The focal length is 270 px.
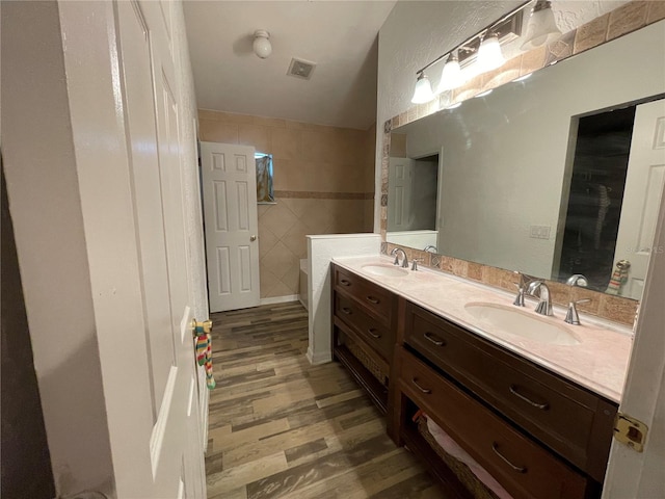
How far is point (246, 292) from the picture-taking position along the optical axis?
323 centimetres

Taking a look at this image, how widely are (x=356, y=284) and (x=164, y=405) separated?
4.44 feet

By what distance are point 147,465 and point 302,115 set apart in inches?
134

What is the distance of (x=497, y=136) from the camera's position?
133 cm

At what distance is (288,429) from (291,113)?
305 centimetres

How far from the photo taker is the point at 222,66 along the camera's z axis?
237 cm

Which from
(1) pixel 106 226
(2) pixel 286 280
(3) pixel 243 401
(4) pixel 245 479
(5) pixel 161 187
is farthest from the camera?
(2) pixel 286 280

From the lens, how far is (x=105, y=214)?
0.23m

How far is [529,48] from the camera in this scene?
116 centimetres

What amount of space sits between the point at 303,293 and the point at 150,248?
9.99 ft

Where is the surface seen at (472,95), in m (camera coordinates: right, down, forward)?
(0.75, -0.83, 1.44)

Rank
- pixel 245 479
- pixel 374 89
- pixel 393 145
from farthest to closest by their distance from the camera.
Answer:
1. pixel 374 89
2. pixel 393 145
3. pixel 245 479

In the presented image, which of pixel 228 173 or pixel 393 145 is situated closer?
pixel 393 145

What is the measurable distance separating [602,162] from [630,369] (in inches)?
34.9

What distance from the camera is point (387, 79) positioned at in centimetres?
209

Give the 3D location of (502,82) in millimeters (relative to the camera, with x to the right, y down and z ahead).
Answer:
(815, -800, 1288)

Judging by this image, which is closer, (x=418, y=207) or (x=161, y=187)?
(x=161, y=187)

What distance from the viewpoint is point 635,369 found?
0.42m

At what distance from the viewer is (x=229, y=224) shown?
304 centimetres

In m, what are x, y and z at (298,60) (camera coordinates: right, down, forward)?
(-0.29, -1.64, 2.34)

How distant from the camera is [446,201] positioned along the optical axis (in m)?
1.65

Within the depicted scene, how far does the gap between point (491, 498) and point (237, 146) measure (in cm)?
328

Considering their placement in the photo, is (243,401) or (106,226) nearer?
(106,226)
